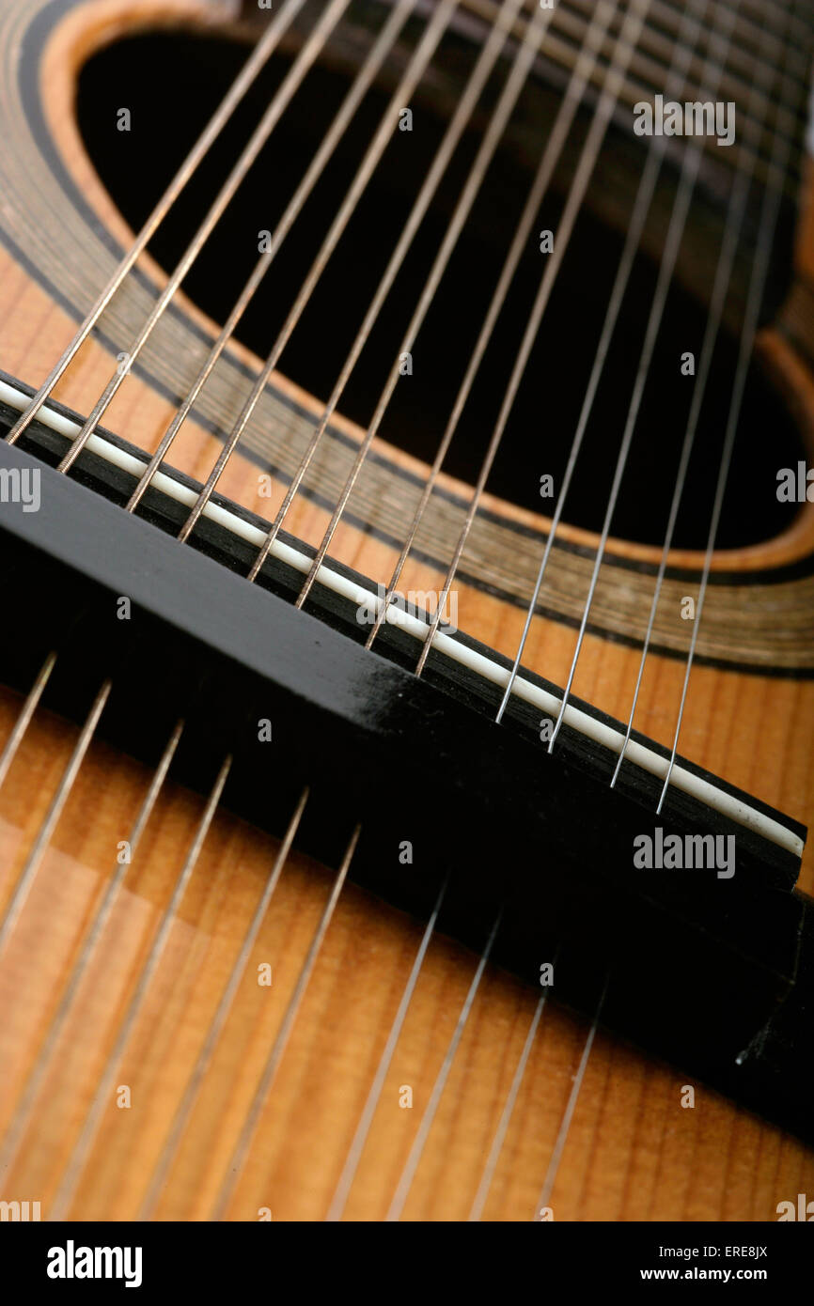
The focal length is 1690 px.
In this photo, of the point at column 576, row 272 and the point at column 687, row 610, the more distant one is the point at column 576, row 272.
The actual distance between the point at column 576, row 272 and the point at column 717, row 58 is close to four centimetres.
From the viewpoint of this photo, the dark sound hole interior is twenty centimetres away.
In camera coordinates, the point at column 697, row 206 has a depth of twenty-one centimetres.
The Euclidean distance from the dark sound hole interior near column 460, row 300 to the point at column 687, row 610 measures six centimetres.
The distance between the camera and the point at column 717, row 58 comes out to twenty-three centimetres.
